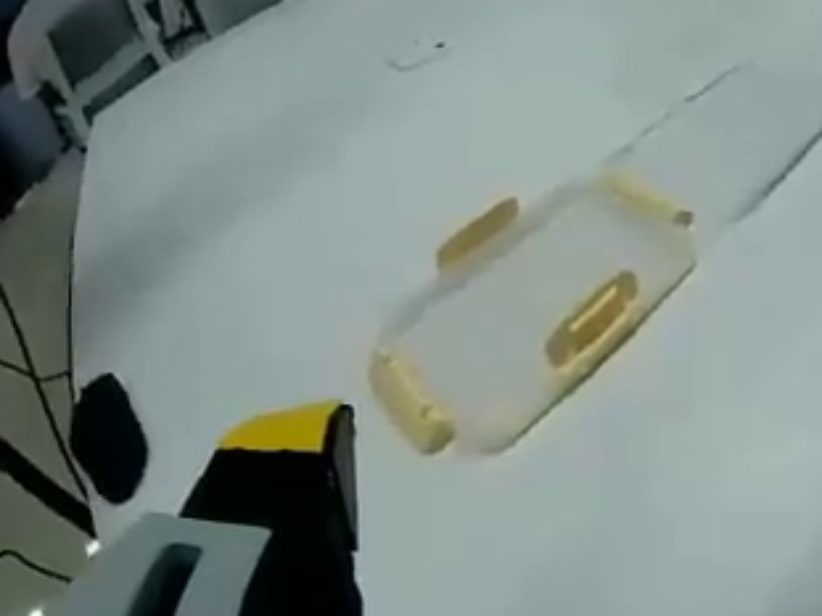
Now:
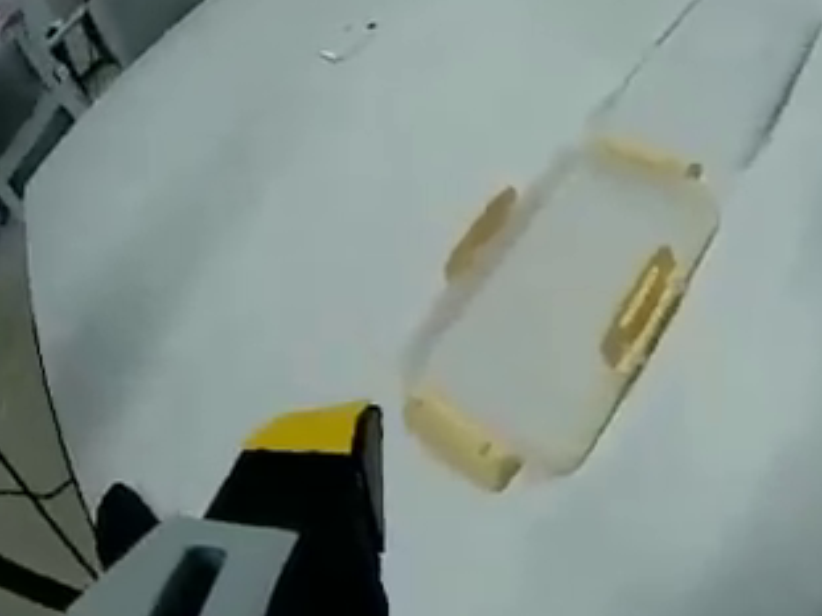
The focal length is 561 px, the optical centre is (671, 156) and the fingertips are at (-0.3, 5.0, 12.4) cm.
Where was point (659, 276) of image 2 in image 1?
[617, 297]
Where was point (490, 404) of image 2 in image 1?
[445, 382]
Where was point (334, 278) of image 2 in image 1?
[346, 250]
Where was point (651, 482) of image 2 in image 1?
[566, 476]
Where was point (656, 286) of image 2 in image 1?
[613, 305]
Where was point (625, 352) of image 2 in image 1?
[571, 357]
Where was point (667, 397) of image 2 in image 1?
[607, 405]
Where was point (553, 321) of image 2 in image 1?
[514, 320]
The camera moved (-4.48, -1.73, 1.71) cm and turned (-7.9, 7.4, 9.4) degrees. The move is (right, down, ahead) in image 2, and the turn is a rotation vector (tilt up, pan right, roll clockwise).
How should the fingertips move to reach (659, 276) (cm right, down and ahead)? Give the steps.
Match in image 1: (617, 297)
Lens distortion: small
Without the rotation = (617, 297) rotated by (7.9, -7.4, -9.4) degrees = (563, 232)
Disparity in x = 563 − 659 = -96 px
Pixels from centre = 563 − 671 = -108 px
Depth = (focal length × move right − pixels from centre × move ahead) ÷ disparity = (561 × (-4.48) − (-108) × 1.71) ÷ (-96) = (-2513.28 − (-184.68)) ÷ (-96) = -2328.6 ÷ (-96) = 24.3 cm
Right of the camera = (x − centre x) × depth ÷ focal length = (659 − 671) × 24.3 ÷ 561 = -0.5 cm
Down from the camera = (y − centre y) × depth ÷ focal length = (276 − 156) × 24.3 ÷ 561 = 5.2 cm
From the fingertips = (right, down, depth) − fingertips = (-0.5, 5.2, 24.3) − (-0.3, 5.0, 12.4) = (-0.2, 0.2, 11.9) cm
Would closing now pinch that exact spot? no
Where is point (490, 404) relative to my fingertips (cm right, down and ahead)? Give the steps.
Match in image 1: (445, 382)
Lens distortion: significant, but it mostly cancels in the depth
Without the rotation = (445, 382) rotated by (7.9, -7.4, -9.4) degrees = (405, 346)
Disparity in x = 405 − 490 = -85 px
Pixels from centre = 405 − 671 = -266 px
Depth = (focal length × move right − pixels from centre × move ahead) ÷ disparity = (561 × (-4.48) − (-266) × 1.71) ÷ (-85) = (-2513.28 − (-454.86)) ÷ (-85) = -2058.42 ÷ (-85) = 24.2 cm
Right of the camera ≈ -8.7 cm
Down from the camera ≈ 12.0 cm
From the fingertips = (right, down, depth) − fingertips = (-8.7, 12.0, 24.2) − (-0.3, 5.0, 12.4) = (-8.4, 7.0, 11.8) cm
Would closing now pinch that exact spot? no
